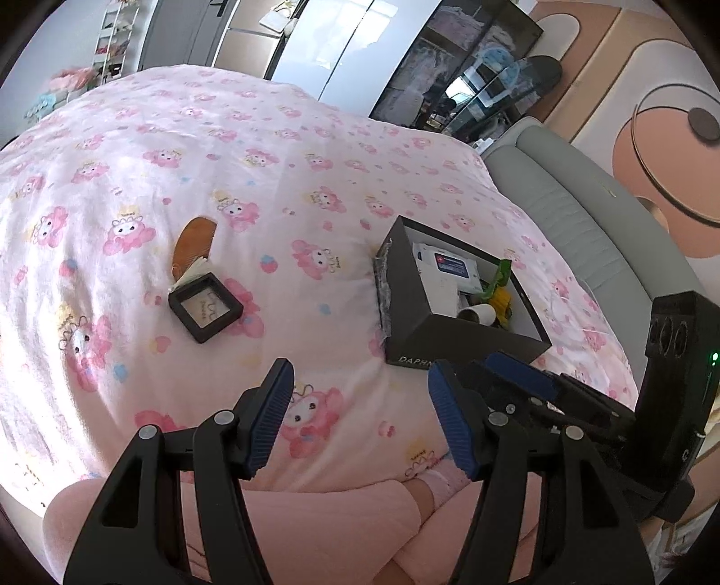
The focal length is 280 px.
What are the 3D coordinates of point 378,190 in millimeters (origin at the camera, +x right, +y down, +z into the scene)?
(55, -283, 718)

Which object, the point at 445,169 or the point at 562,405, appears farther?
the point at 445,169

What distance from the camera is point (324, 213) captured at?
52.9 centimetres

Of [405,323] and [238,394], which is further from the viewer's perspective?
[405,323]

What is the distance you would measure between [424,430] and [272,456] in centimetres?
19.9

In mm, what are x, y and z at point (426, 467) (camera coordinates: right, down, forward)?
(93, 237, 316)

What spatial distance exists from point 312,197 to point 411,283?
0.979 ft

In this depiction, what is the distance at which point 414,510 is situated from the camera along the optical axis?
0.23 metres

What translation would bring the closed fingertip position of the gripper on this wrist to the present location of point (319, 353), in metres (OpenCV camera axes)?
(-0.047, 0.039, 0.202)

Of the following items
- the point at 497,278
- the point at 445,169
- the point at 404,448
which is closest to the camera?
the point at 404,448

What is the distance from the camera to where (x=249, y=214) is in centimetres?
42.7

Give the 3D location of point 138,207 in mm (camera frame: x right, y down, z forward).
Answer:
(-333, -131, 305)

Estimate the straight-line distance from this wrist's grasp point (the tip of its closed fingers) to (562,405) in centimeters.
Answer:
14.3

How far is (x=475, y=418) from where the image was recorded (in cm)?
7.3

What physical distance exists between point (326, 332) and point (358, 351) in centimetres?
5.1

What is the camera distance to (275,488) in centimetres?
22.0

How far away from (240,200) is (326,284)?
0.22 metres

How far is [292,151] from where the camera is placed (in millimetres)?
625

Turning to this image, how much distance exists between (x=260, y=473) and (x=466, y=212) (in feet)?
2.82

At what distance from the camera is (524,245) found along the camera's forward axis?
80.1 cm

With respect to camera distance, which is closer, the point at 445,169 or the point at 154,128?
the point at 154,128

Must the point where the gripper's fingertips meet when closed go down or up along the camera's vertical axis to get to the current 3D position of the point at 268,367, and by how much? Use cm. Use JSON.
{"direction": "down", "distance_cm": 4.8}

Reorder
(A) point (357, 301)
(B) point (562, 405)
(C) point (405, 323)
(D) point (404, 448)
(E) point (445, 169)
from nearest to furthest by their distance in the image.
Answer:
(B) point (562, 405)
(D) point (404, 448)
(C) point (405, 323)
(A) point (357, 301)
(E) point (445, 169)

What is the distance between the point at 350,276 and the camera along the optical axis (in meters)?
0.45

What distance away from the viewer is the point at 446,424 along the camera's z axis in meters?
0.08

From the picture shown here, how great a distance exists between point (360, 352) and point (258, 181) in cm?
38.6

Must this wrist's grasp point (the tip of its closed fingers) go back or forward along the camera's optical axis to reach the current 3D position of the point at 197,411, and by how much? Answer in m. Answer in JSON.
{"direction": "forward", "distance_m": 0.089}
